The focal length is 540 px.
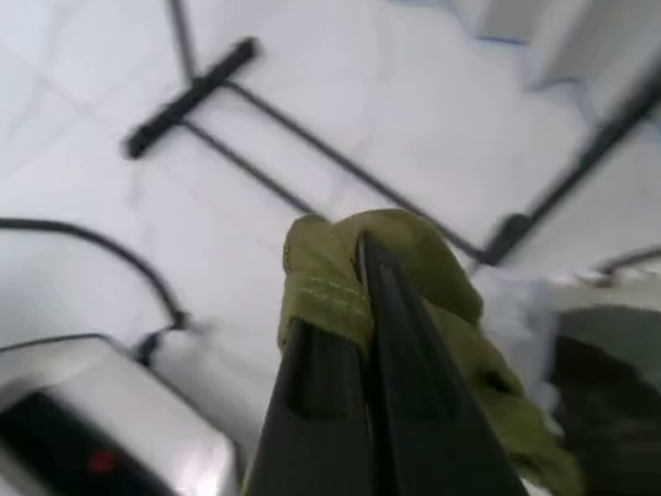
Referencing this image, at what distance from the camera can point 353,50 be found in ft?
4.304

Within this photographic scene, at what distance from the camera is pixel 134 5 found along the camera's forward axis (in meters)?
1.309

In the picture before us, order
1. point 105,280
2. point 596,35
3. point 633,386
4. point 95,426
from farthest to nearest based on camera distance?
1. point 596,35
2. point 105,280
3. point 633,386
4. point 95,426

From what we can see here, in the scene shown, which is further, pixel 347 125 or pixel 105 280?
pixel 347 125

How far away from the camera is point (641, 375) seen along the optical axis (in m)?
0.860

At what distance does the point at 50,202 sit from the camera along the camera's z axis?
3.501 ft

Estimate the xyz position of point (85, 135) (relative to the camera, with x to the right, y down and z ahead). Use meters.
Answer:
(-0.533, -0.245, 1.145)

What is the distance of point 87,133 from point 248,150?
0.354 m

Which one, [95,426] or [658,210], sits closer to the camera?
[95,426]

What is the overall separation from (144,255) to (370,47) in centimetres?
73.8

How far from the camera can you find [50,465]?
644mm

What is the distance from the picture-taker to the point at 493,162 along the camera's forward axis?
47.87 inches

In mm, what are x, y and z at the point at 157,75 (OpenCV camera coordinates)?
(-400, -398, 1228)

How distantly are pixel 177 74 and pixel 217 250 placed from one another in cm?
46.1

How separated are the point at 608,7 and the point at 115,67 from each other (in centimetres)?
106.0

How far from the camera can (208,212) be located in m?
1.097

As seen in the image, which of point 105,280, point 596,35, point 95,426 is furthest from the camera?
point 596,35

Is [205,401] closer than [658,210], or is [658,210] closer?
[205,401]

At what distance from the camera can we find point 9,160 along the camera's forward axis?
1.097 m

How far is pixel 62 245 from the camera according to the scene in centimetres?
102.8

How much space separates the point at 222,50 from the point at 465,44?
59.6 centimetres

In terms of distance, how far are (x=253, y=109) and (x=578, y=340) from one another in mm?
813

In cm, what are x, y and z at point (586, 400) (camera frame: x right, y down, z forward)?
(45.5, 27.1, 95.3)
